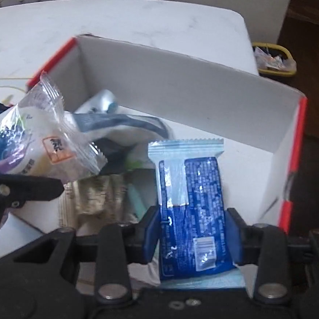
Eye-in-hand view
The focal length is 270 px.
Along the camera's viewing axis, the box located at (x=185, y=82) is 29.3cm out.
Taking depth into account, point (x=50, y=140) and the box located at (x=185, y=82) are 18.8cm apart.
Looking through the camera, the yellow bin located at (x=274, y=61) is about 114.7cm away.
